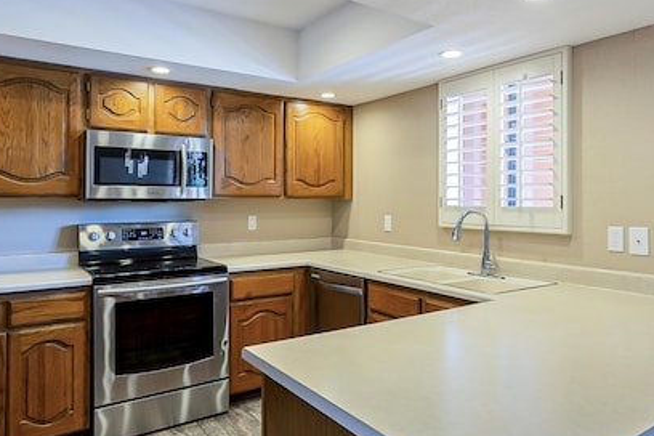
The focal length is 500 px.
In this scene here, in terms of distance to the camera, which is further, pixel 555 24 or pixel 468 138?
pixel 468 138

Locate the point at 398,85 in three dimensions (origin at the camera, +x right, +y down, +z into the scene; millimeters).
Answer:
(464, -853, 3218)

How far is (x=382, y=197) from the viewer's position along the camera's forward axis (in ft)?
11.9

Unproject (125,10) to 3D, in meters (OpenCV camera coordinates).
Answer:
(-1.02, -1.06, 2.58)

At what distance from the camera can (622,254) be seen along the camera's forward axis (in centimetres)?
217

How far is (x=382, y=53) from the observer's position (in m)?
2.56

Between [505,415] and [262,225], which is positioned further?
[262,225]

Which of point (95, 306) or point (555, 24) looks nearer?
point (555, 24)

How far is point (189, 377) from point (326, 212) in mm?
1809

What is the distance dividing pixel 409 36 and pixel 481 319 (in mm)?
1342

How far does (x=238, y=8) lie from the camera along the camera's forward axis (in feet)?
9.17

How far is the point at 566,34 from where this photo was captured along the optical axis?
85.9 inches

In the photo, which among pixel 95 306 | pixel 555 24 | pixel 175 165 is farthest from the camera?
pixel 175 165

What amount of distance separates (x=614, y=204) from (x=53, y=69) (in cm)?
288

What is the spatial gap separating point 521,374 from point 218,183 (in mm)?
2470

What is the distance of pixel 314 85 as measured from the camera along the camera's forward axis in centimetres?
321

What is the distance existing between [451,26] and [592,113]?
2.58 ft

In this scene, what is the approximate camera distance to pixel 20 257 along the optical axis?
112 inches

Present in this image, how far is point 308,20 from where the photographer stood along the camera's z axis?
2.95 m

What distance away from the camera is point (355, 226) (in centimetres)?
390

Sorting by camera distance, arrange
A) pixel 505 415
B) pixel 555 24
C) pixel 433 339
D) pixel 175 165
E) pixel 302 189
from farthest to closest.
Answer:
pixel 302 189 → pixel 175 165 → pixel 555 24 → pixel 433 339 → pixel 505 415

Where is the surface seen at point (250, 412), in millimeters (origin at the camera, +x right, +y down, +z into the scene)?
(-454, 1168, 2956)

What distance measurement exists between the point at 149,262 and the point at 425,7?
7.07 ft
